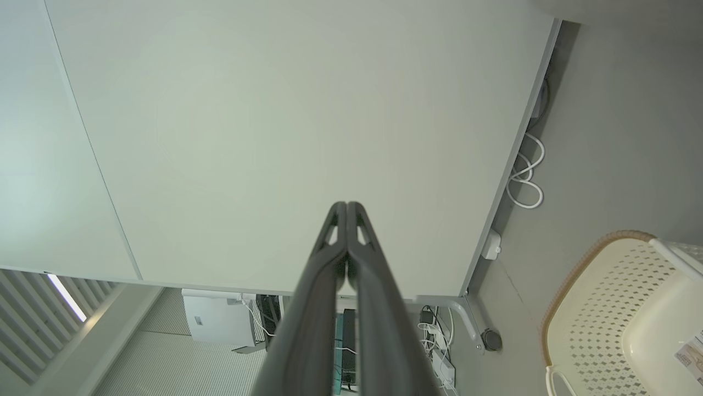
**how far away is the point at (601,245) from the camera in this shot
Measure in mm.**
357 mm

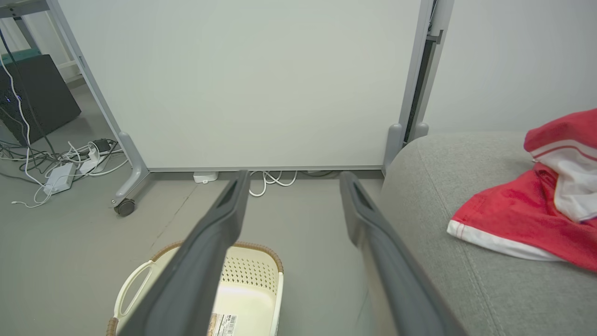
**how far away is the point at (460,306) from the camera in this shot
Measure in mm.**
226 mm

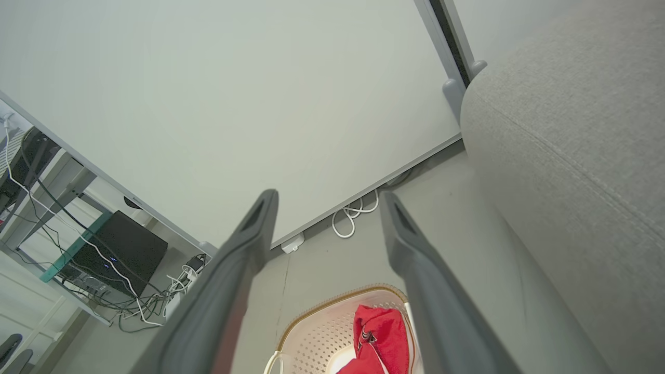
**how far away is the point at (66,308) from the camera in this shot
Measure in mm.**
1960 mm

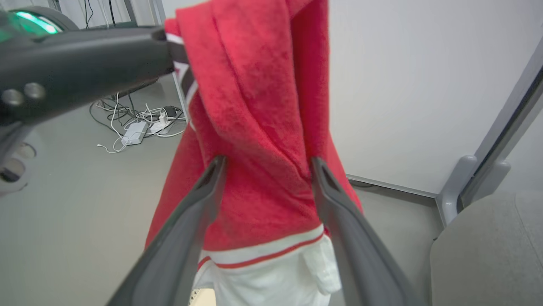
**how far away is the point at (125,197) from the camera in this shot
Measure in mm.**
795 mm

